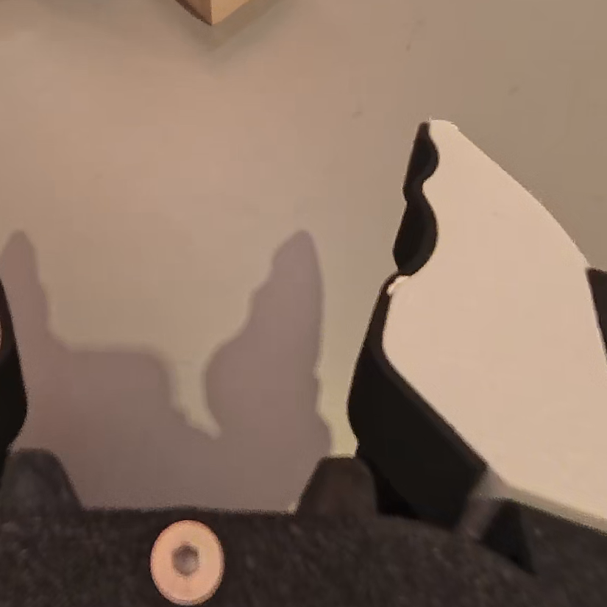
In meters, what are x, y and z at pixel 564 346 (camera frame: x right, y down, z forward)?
(0.031, 0.003, 0.084)

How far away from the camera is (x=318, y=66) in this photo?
0.852 feet

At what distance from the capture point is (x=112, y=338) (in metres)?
0.227

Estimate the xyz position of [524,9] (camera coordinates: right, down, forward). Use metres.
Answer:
(0.102, -0.140, 0.276)

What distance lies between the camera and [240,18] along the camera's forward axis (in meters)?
0.261

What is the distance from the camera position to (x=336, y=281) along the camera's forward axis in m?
0.241

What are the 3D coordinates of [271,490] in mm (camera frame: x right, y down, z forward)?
(-14, 58, 225)

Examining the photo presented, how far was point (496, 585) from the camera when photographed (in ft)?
0.194

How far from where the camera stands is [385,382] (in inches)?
3.02

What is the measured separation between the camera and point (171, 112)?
0.248 metres

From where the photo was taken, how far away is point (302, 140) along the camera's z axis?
0.826ft

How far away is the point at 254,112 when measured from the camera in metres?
0.252
